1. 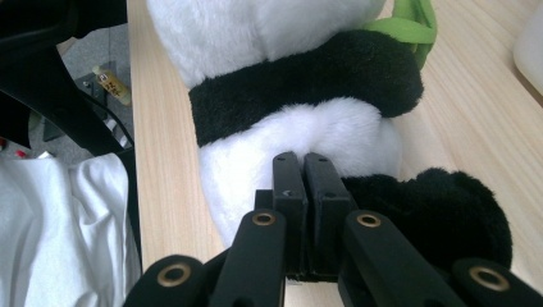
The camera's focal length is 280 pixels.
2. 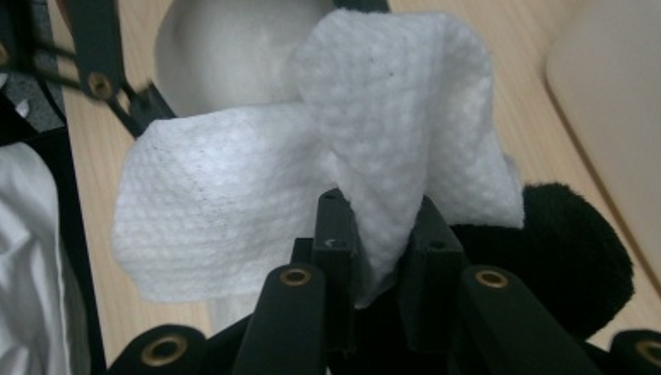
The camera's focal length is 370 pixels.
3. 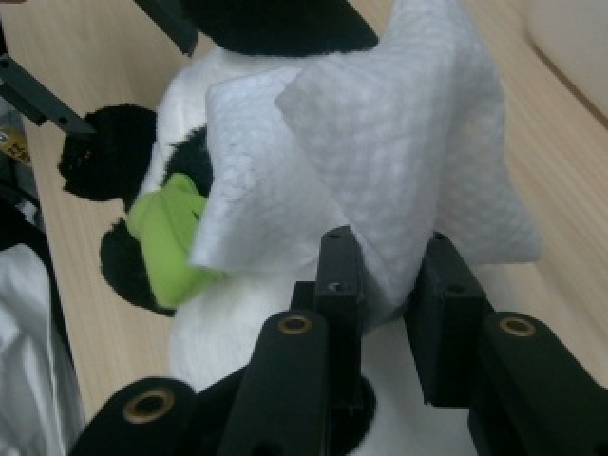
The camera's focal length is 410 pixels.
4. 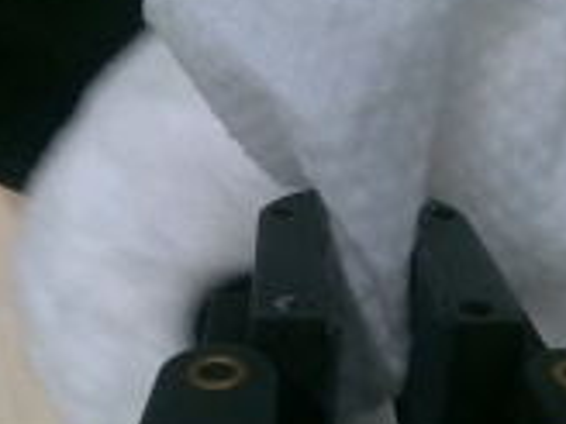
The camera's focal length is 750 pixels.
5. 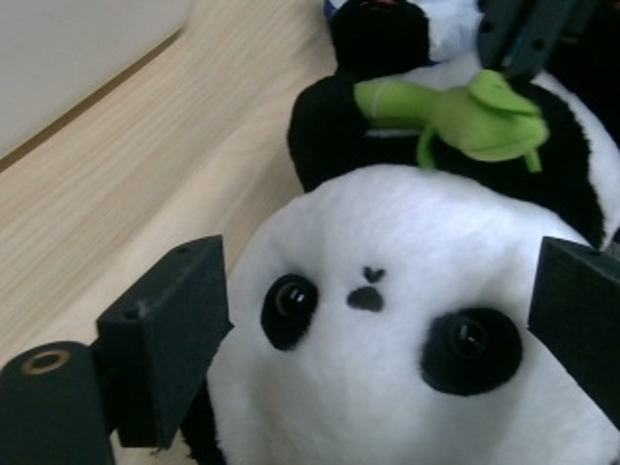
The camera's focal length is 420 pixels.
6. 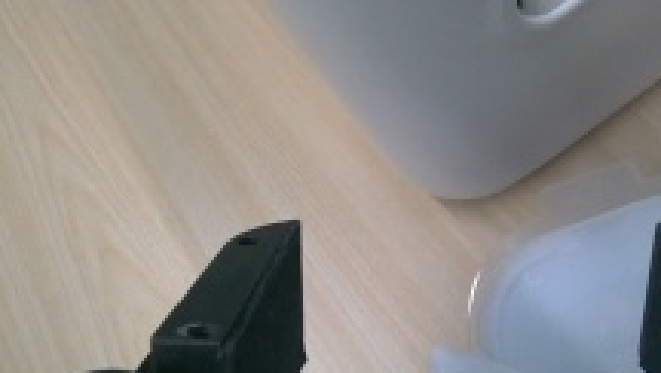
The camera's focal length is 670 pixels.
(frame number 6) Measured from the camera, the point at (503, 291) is 181 millimeters away.
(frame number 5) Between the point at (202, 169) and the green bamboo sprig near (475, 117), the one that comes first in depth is the green bamboo sprig near (475, 117).
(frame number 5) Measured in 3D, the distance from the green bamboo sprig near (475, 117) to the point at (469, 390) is 68 millimeters.
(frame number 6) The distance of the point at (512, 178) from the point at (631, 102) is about 55 millimeters.
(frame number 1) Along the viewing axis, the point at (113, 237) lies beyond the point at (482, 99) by 73 millimeters.
